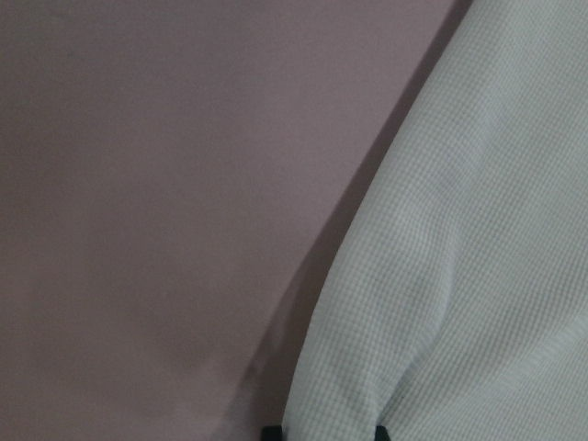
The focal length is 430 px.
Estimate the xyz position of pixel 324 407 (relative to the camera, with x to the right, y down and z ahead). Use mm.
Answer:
(11, 64, 149)

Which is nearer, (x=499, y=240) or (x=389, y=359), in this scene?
(x=389, y=359)

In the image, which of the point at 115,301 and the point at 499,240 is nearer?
the point at 115,301

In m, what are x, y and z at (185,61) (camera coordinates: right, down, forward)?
(-0.042, -0.062, 0.163)

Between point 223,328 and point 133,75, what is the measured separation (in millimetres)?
100

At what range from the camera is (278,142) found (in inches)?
6.56

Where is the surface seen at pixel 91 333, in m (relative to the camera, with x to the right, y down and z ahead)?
(-0.072, 0.039, 0.152)

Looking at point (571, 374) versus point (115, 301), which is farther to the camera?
point (571, 374)

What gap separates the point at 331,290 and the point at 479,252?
6.5 centimetres

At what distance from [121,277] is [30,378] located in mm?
46

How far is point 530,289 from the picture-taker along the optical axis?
0.175 m

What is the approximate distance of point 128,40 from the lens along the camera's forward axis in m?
0.161

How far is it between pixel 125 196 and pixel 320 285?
80mm

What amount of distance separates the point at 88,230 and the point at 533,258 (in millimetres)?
176

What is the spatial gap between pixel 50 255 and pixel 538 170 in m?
0.196

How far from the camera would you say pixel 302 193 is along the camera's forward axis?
0.167m

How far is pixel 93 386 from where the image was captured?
0.494 ft

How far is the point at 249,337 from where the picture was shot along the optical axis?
0.160 metres

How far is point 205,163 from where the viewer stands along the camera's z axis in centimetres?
16.2

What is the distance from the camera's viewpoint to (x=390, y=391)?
157 millimetres

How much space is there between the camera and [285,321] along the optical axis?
16.3 cm
